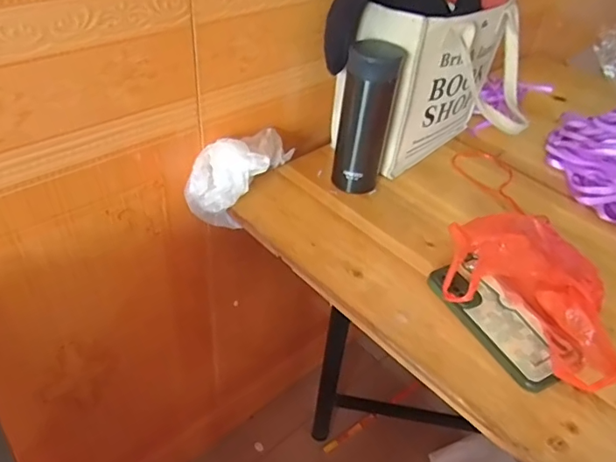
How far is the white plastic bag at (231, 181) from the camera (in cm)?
69.2
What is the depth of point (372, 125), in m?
0.635
